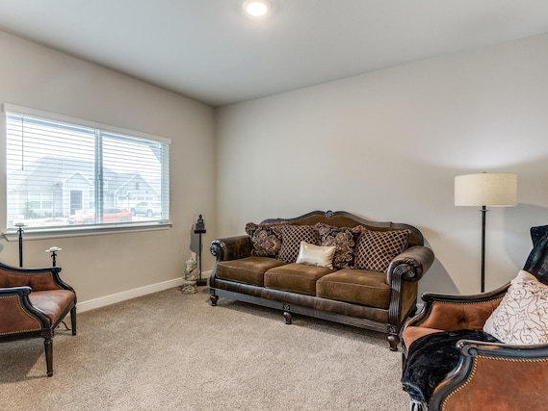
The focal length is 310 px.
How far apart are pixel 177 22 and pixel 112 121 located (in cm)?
158

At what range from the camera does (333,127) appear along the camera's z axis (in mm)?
3954

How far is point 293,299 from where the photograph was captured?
3.05 metres

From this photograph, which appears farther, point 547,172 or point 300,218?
point 300,218

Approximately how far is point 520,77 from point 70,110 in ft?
14.6

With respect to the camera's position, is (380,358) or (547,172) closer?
(380,358)

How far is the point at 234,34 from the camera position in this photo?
2.84 meters

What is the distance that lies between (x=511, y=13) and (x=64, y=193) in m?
4.42

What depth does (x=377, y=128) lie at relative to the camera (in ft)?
12.0

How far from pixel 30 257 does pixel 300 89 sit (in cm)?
359

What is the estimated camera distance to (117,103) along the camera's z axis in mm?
3726

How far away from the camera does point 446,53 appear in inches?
126

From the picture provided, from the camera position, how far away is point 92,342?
8.60ft

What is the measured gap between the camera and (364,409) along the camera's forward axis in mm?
1780

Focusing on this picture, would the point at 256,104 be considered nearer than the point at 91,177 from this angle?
No

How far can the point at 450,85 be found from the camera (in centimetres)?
323

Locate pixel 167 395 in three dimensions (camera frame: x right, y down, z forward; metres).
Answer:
(-0.65, 1.15, 1.91)

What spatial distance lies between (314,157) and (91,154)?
8.66 feet

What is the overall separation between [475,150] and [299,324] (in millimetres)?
2452

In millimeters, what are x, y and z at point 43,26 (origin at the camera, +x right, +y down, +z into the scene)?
(-2014, -1568, 2762)

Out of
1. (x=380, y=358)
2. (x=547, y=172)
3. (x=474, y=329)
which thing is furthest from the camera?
(x=547, y=172)

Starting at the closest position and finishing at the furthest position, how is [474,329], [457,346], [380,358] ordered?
[457,346] < [474,329] < [380,358]

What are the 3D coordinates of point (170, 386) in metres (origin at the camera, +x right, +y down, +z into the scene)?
(-0.65, 1.15, 2.00)
